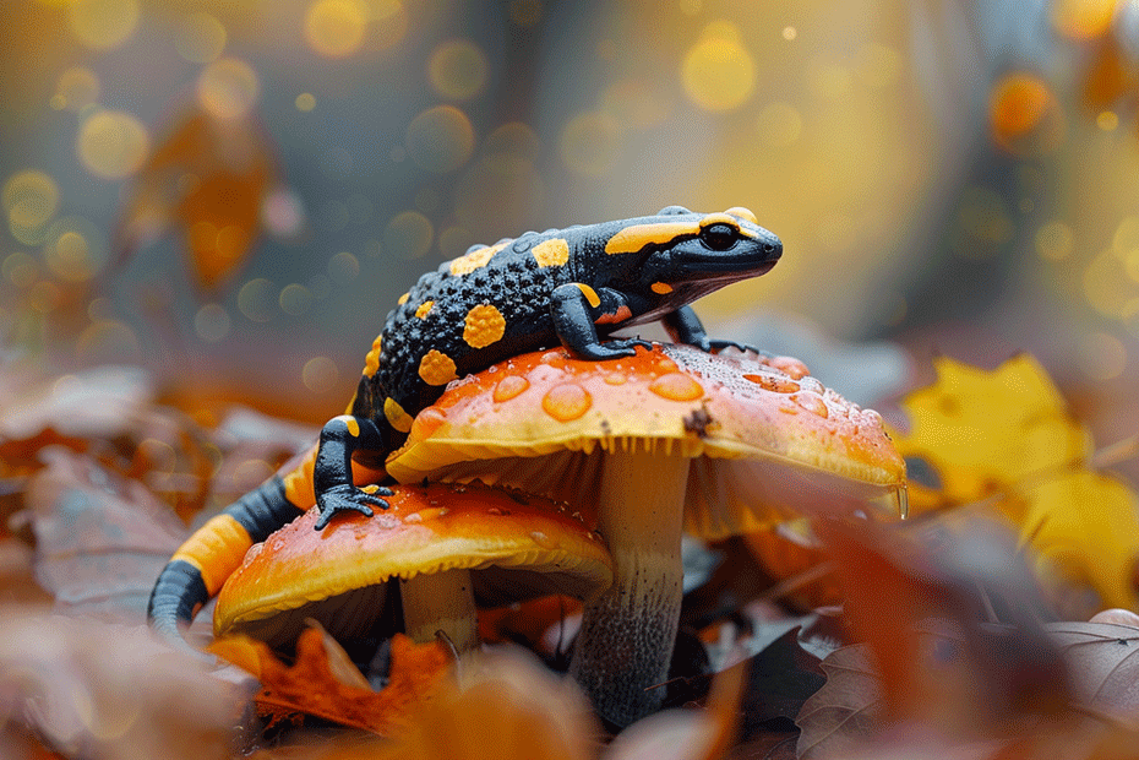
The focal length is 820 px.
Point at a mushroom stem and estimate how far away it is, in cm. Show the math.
Pixel: (636, 587)
Edges: (619, 725), (650, 443)
Apparent size = √((650 - 619)² + (725 - 443)²) = 284 px
Actual size ≈ 5.9 cm
Depth = focal length · actual size / apparent size = 820 · 5.9 / 284 = 17.0 cm
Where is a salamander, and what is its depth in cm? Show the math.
Pixel: (467, 343)
Edges: (148, 608), (746, 211)
Apparent size = √((746 - 148)² + (608 - 211)²) = 718 px
Actual size ≈ 14.9 cm
Depth = focal length · actual size / apparent size = 820 · 14.9 / 718 = 17.0 cm
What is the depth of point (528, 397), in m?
0.14
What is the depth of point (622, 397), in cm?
13.6
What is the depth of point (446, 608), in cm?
16.6
